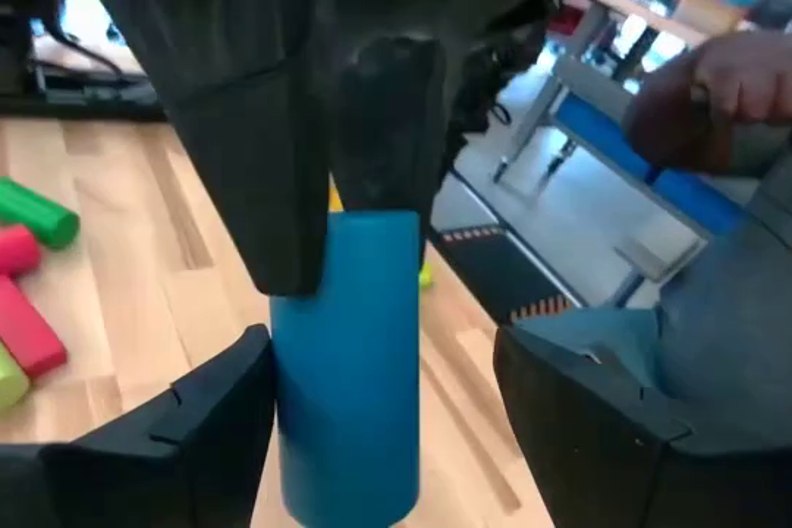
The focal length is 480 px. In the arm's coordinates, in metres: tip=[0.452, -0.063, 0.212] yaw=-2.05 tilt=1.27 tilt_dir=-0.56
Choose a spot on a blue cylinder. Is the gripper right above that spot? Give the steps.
Blue cylinder: pixel (343, 329)
Spot straight below the gripper: (387, 351)
Error right in the image ≈ -0.016 m
Error up in the image ≈ -0.015 m (measured in the arm's xy plane; from this camera angle, the point appears above the landing spot)
Image right, in the arm's axes = (cos(yaw), sin(yaw)) = (cos(-2.05), sin(-2.05)) = (-0.461, -0.887)
Image up, in the arm's axes = (-sin(yaw), cos(yaw)) = (0.887, -0.461)
Move = error right * image right + error up * image up = -0.016 * (-0.461, -0.887) + (-0.015) * (0.887, -0.461) = (-0.006, 0.021) m
Goal = tip + move = (0.452, -0.063) + (-0.006, 0.021) = (0.446, -0.042) m
Distance to move = sqrt((-0.006)^2 + 0.021^2) = 0.022 m
Lined up (within 0.02 m)? 0.022 >= 0.02, so no
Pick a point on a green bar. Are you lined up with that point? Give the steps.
Green bar: pixel (11, 203)
Spot straight below the gripper: (387, 351)
Error right in the image ≈ -0.217 m
Error up in the image ≈ 0.214 m
Image right, in the arm's axes = (cos(yaw), sin(yaw)) = (cos(-2.05), sin(-2.05)) = (-0.461, -0.887)
Image up, in the arm's axes = (-sin(yaw), cos(yaw)) = (0.887, -0.461)
Move = error right * image right + error up * image up = -0.217 * (-0.461, -0.887) + 0.214 * (0.887, -0.461) = (0.290, 0.094) m
Goal = tip + move = (0.452, -0.063) + (0.290, 0.094) = (0.742, 0.031) m
Distance to move = sqrt(0.290^2 + 0.094^2) = 0.305 m
Lined up (within 0.02 m)? 0.305 >= 0.02, so no
